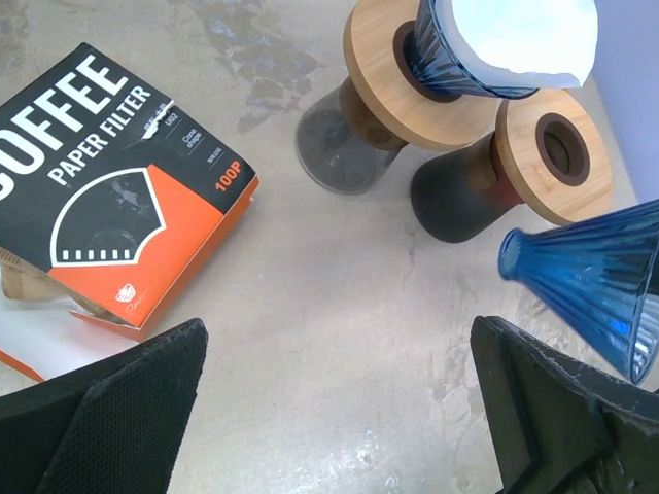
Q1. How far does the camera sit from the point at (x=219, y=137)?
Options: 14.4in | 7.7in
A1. 14.4in

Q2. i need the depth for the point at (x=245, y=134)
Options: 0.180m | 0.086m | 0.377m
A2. 0.377m

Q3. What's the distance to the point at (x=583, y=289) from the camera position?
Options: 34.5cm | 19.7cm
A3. 19.7cm

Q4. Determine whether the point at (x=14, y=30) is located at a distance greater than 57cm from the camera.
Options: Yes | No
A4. No

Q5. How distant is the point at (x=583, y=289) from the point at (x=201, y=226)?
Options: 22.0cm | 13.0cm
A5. 22.0cm

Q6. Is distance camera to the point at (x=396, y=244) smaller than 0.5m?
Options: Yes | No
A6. Yes

